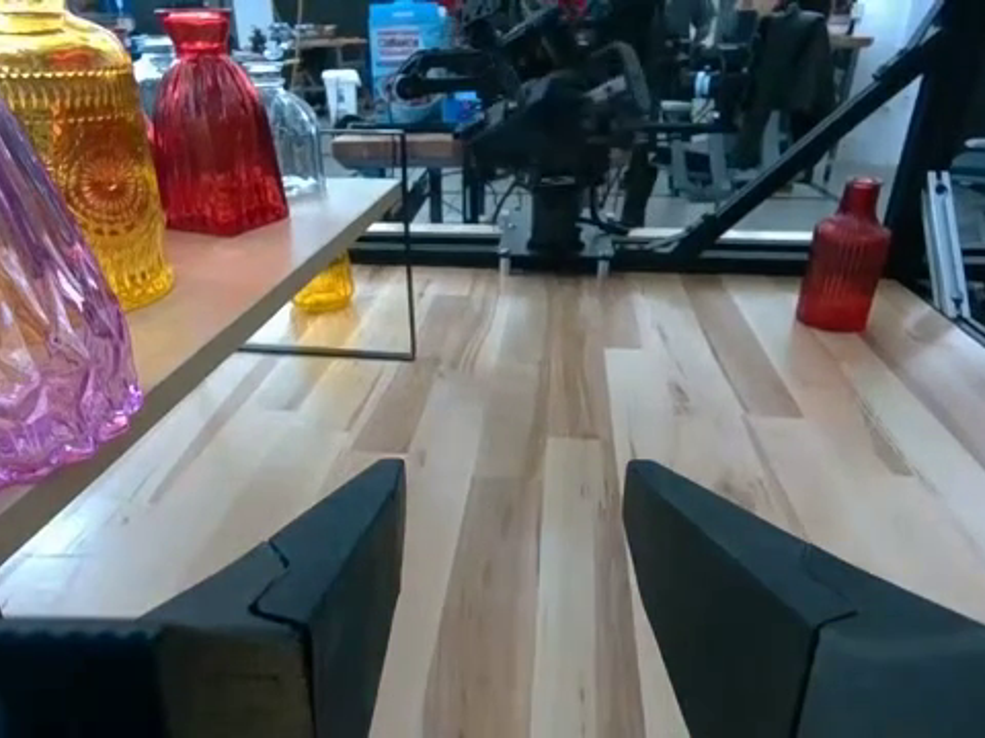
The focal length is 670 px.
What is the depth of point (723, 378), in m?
0.514
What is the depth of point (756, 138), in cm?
287.9
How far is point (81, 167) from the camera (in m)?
0.233
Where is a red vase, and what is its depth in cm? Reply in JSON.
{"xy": [850, 242], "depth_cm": 55.6}
